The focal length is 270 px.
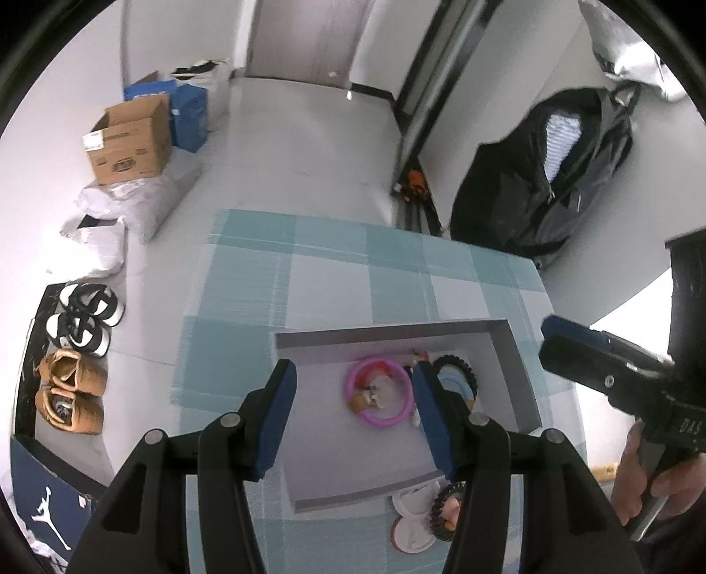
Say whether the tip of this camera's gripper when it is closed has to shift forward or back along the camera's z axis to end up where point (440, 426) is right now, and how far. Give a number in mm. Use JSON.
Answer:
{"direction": "back", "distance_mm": 54}

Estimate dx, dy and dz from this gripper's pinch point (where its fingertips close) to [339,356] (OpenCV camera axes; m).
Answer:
(-0.009, 0.004, 0.058)

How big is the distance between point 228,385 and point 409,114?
1.87 meters

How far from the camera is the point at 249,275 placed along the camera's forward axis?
0.22 metres

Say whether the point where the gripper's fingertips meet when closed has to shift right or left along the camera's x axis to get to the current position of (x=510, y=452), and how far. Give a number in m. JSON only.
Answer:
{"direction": "right", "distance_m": 0.043}

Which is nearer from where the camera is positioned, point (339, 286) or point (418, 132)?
point (339, 286)

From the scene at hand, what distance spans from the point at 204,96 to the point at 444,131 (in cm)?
99.0

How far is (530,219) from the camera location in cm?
37.3

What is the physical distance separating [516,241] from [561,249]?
0.286 ft

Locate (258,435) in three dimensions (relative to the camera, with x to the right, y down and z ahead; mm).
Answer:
(-27, 39, 69)

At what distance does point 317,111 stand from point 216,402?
1.69 m

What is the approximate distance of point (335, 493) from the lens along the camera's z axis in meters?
0.15

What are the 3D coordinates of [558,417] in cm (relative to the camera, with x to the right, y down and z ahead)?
(24.1, 13.5, 22.9)

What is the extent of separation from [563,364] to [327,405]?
15.2cm

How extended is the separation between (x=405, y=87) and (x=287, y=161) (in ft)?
4.02

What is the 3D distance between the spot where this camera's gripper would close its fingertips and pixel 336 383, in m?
0.07

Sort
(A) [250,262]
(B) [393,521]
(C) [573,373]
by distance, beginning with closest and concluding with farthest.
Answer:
(C) [573,373], (B) [393,521], (A) [250,262]

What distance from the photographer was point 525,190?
34.4cm

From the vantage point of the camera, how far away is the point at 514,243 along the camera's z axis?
41.4 cm

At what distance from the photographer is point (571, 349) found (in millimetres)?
92

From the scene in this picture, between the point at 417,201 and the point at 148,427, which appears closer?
the point at 148,427

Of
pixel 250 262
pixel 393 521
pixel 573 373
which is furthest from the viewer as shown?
pixel 250 262

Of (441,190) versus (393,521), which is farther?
(441,190)

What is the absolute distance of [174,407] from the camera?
150 mm

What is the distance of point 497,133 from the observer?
598mm

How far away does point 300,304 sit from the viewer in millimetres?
222

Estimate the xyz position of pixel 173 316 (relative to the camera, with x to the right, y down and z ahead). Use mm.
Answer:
(-452, 39, 578)
